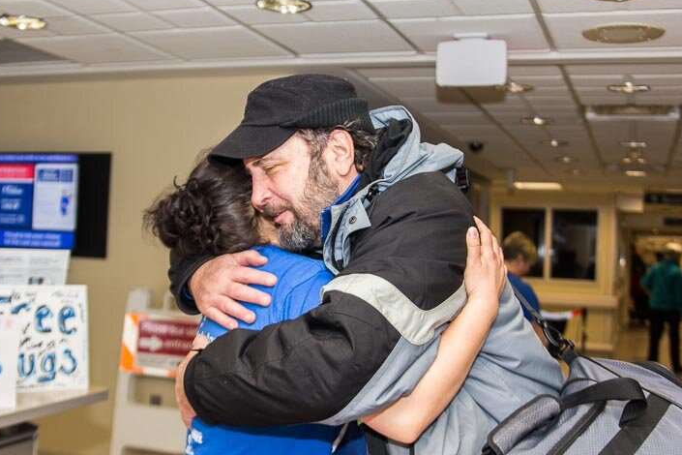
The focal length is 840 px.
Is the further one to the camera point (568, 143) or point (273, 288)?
point (568, 143)

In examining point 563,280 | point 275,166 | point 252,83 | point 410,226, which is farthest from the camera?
point 563,280

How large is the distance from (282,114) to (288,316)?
0.34 m

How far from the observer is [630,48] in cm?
427

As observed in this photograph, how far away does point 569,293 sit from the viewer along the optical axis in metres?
13.4

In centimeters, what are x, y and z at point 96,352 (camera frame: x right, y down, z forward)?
(-162, 83, 555)

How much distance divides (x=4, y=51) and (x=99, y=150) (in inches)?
35.0

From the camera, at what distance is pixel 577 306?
1287 cm

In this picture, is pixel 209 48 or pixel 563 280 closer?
pixel 209 48

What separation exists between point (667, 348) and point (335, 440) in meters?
14.4

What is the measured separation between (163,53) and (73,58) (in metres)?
0.65

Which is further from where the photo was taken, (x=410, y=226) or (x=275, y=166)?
(x=275, y=166)

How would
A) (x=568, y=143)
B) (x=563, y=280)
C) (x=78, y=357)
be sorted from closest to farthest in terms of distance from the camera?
1. (x=78, y=357)
2. (x=568, y=143)
3. (x=563, y=280)

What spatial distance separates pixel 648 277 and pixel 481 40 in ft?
25.5

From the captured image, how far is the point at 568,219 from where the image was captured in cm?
1394

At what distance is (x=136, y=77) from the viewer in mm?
5419

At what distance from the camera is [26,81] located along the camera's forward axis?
5790 mm

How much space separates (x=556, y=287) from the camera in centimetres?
1357

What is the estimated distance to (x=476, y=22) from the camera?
3914 millimetres

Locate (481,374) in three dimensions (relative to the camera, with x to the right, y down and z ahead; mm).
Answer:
(231, 241, 1383)

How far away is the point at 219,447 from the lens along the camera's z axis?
4.48 feet

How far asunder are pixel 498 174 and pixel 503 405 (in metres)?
9.59

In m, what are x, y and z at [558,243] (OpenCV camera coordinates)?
(3.56, 0.26, 13.79)
